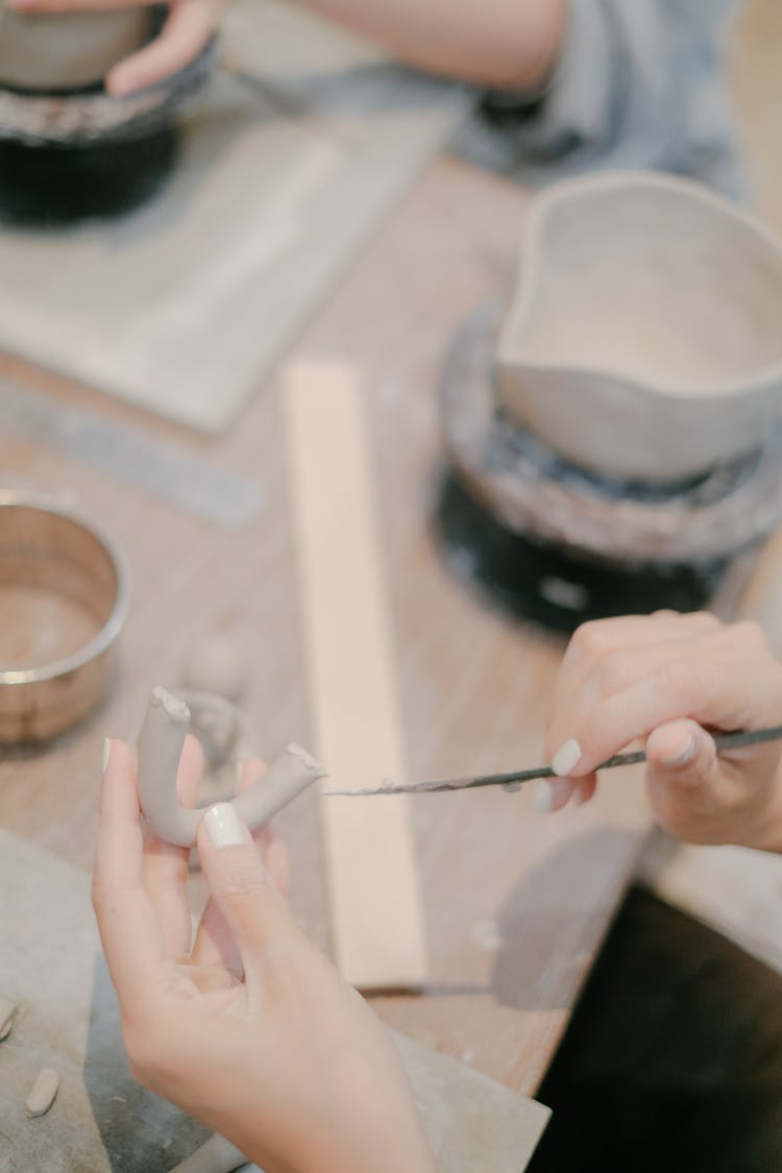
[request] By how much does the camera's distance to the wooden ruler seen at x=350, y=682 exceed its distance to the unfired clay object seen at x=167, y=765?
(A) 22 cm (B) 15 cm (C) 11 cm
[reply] B
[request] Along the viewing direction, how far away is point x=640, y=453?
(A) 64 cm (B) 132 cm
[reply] A
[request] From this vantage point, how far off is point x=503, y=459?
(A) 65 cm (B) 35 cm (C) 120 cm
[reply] A
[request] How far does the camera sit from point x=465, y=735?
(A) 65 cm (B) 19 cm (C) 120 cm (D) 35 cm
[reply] A
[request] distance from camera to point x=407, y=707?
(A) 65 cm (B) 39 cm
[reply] A
